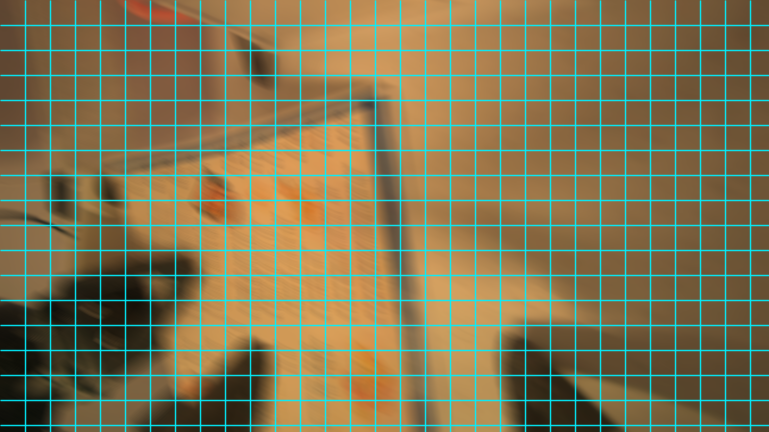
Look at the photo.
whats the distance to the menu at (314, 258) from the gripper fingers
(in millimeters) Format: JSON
{"answer_mm": 79}
